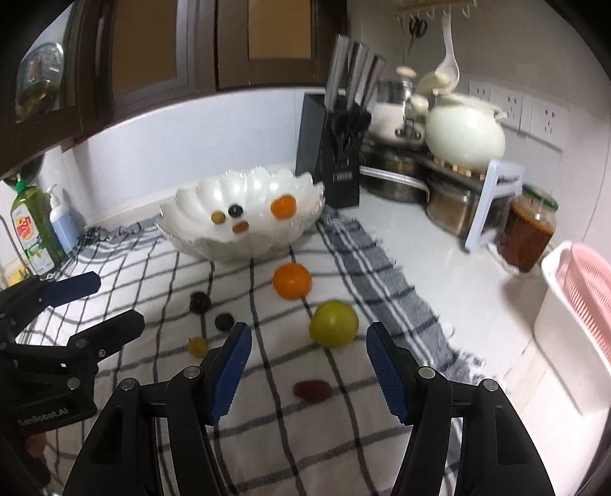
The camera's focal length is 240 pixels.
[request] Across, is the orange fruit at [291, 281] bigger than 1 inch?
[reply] Yep.
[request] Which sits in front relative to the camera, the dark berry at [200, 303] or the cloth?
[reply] The cloth.
